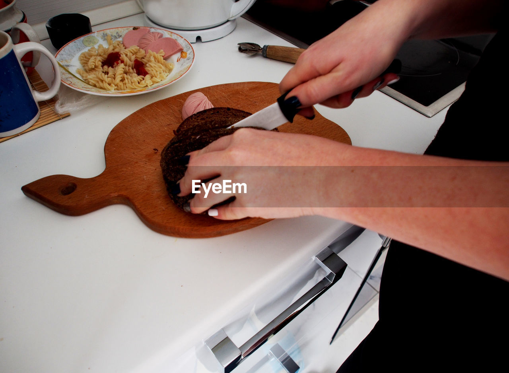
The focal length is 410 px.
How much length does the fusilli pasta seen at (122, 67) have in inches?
I'd say 6.0 in.

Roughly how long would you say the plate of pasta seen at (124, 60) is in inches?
Looks like 8.6 in.

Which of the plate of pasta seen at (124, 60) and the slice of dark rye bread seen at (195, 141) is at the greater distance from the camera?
Farther: the plate of pasta

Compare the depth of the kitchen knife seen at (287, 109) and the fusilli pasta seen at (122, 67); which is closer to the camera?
I'd say the kitchen knife.

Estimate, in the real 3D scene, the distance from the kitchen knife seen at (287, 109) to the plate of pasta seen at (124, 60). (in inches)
It comes to 12.9 in.

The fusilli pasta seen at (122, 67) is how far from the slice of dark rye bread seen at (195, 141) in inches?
They're about 8.9 in apart.

